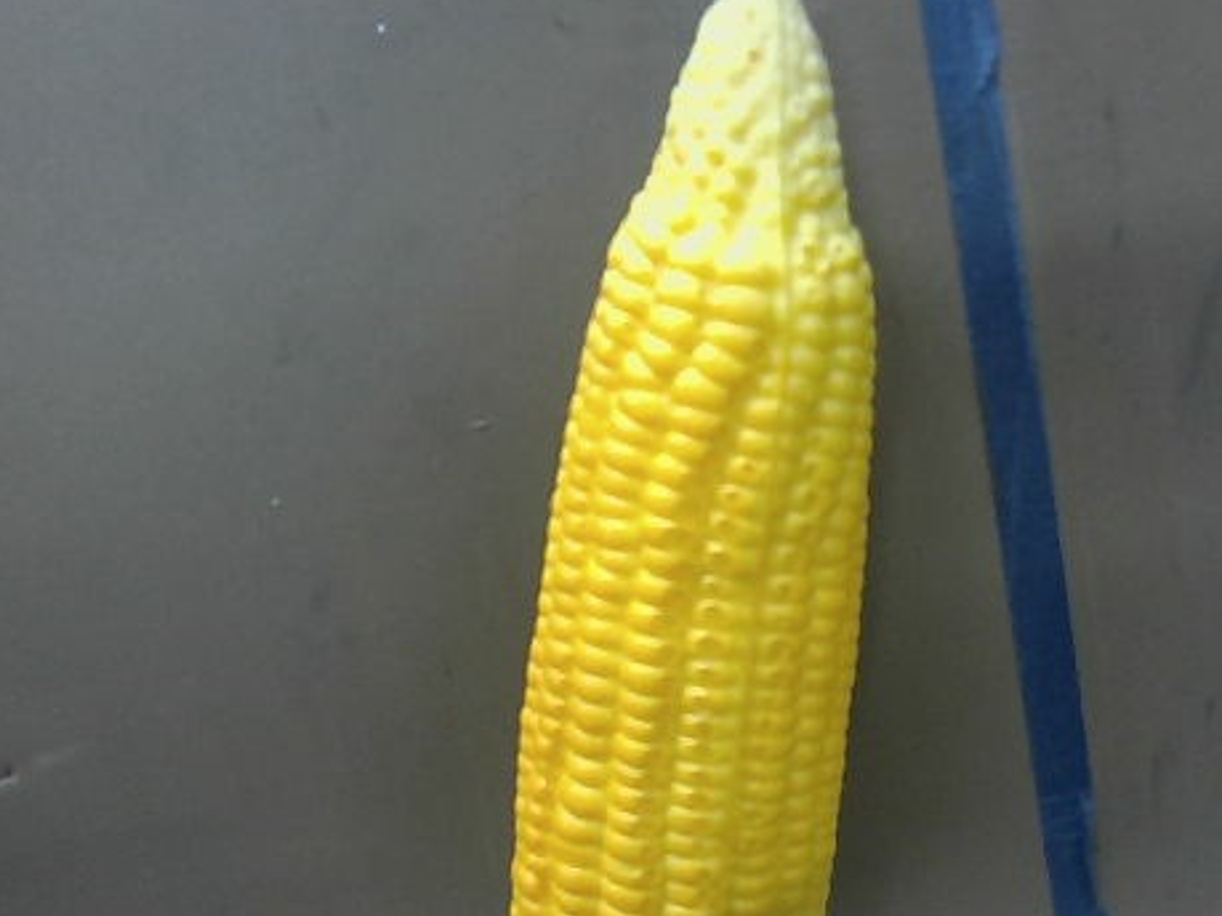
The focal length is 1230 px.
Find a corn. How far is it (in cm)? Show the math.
Pixel: (698, 611)
Edge pixels: (546, 552), (858, 588)
Apparent size = sqrt((858 - 546)^2 + (588 - 552)^2) = 314 px
Actual size ≈ 4.5 cm
Depth = focal length * actual size / apparent size = 1230 * 4.5 / 314 = 17.6 cm
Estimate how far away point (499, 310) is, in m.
0.20
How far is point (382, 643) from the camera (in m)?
0.22
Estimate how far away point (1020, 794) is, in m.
0.22
